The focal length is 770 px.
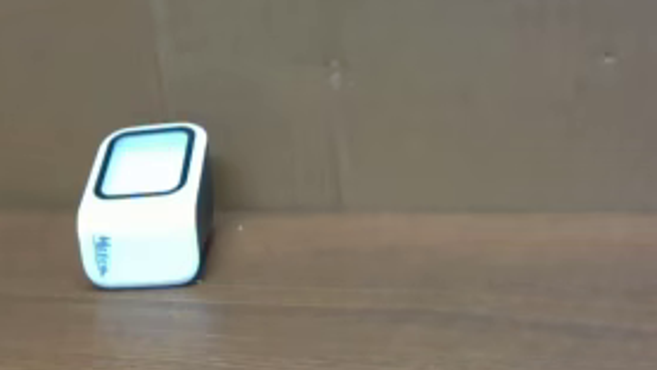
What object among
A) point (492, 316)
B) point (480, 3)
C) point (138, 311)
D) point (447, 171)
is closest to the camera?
point (492, 316)

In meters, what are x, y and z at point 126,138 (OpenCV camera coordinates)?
(-0.162, -0.037, 0.604)

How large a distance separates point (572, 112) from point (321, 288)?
0.222 meters

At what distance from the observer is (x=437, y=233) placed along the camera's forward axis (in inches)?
23.71

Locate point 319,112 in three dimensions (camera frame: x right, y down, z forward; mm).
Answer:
(-10, -57, 635)

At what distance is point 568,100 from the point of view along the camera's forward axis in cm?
59.0

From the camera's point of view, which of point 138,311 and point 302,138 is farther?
point 302,138

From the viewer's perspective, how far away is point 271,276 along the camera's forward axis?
0.554 m

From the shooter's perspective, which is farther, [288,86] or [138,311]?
[288,86]

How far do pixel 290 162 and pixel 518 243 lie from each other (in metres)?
0.195

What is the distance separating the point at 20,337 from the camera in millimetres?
497

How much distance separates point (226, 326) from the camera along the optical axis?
19.44 inches

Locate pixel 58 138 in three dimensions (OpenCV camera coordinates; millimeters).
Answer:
(-257, -45, 707)

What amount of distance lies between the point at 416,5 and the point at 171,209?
23.1 cm

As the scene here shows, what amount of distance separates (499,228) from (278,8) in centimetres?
23.7

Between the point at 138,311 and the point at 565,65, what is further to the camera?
the point at 565,65

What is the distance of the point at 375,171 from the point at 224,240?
5.32 inches

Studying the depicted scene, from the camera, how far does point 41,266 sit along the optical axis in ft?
1.976

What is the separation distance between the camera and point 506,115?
23.75 inches

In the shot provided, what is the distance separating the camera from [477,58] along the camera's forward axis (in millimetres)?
592

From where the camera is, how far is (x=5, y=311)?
53.1 centimetres

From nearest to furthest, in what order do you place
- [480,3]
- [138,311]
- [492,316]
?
[492,316] → [138,311] → [480,3]

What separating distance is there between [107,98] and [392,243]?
286 millimetres
